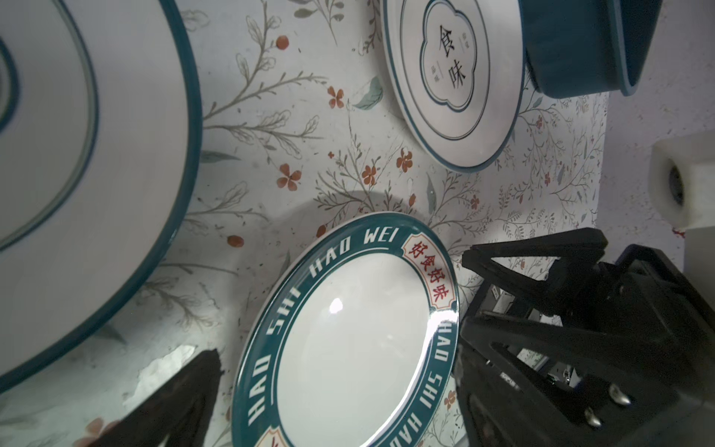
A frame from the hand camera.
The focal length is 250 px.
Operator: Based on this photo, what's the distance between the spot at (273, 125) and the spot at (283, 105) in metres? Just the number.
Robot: 0.012
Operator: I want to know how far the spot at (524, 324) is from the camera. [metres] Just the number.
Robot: 0.132
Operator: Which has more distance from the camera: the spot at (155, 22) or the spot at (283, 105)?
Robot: spot at (283, 105)
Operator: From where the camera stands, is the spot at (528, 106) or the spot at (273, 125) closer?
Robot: spot at (273, 125)
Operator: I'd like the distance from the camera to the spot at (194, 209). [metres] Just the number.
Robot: 0.115
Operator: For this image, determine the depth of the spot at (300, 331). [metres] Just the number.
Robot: 0.145
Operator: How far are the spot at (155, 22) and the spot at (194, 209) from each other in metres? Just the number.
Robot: 0.072
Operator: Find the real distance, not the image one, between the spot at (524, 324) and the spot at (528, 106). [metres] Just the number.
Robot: 0.265
